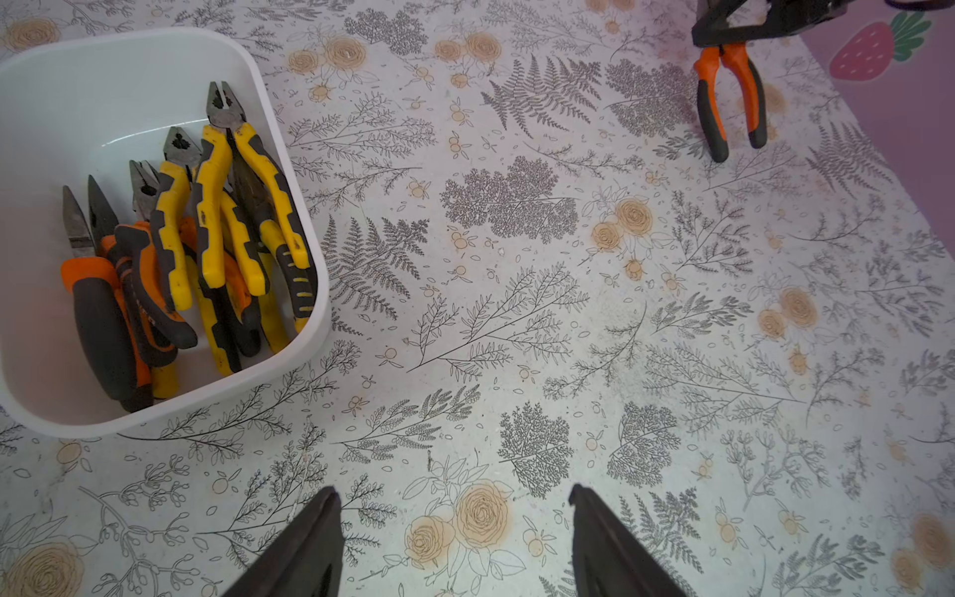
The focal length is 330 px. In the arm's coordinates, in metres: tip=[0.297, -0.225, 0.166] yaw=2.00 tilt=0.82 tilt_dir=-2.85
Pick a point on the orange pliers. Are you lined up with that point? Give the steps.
Orange pliers: pixel (703, 104)
Where the gripper would land if lowered vertically: (435, 461)
Gap right in the image ≈ 0.264 m
Gap up in the image ≈ 0.316 m
Image right, in the arm's axes = (cos(yaw), sin(yaw)) = (cos(2.00), sin(2.00)) = (-0.416, 0.909)
Image up, in the arm's axes = (-sin(yaw), cos(yaw)) = (-0.909, -0.416)
Move = gap right × image right + gap up × image up = 0.264 × (-0.416, 0.909) + 0.316 × (-0.909, -0.416) = (-0.397, 0.109) m
Target = tip + move = (0.297, -0.225) + (-0.397, 0.109) = (-0.100, -0.116) m
Distance to move = √((-0.397)² + 0.109²) = 0.412 m
Lined up (within 0.02 m)? 0.412 ≥ 0.02, so no
